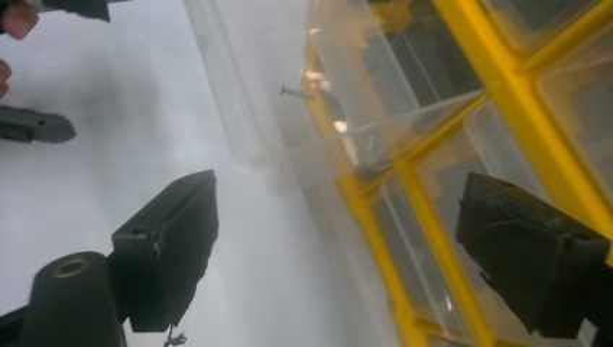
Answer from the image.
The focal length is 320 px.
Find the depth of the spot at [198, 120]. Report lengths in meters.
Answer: 0.325 m.
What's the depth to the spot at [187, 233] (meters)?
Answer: 0.074 m.
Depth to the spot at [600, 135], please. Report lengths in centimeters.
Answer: 10.3 cm.
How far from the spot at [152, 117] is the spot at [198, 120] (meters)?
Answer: 0.046 m.
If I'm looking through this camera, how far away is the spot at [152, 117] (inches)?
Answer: 12.5 in.
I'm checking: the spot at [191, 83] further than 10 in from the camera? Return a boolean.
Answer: True
